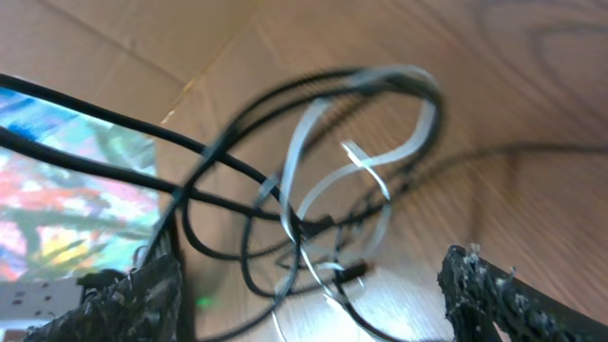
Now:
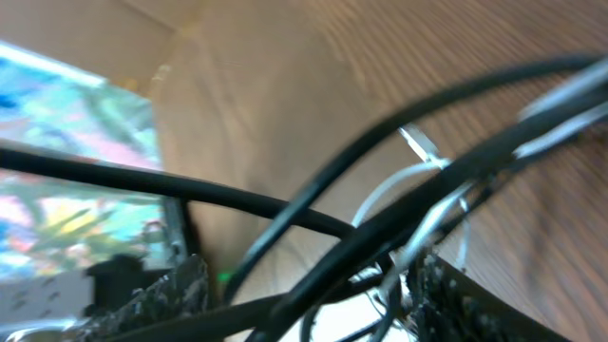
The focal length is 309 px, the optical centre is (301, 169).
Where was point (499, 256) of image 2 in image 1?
[423, 270]
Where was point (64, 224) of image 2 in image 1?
[56, 255]
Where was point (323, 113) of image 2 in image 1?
hidden
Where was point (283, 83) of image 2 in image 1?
[268, 129]
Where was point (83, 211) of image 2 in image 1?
[77, 242]
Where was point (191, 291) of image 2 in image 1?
on the gripper
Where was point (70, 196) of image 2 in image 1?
[67, 226]
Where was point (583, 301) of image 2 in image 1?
hidden
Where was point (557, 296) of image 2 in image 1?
hidden
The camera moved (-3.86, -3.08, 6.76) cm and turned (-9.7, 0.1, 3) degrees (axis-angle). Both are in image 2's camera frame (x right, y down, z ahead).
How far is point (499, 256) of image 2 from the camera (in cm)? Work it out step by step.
In image 1: (423, 270)
Lens distortion: small
Corrected for the turn = (423, 270) rotated by (9.7, -0.1, -3) degrees = (421, 208)
Parallax in x = 421 - 499 = -78 px
Pixels from centre = 421 - 301 = 120 px
Depth = (focal length * move right - pixels from centre * move ahead) / parallax = (309 * (-3.86) - 120 * 6.76) / (-78) = (-1192.74 - 811.2) / (-78) = -2003.94 / (-78) = 25.7 cm
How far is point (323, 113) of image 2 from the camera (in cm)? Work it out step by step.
In image 1: hidden, so can't triangulate
Depth by eye ~ 41.2 cm
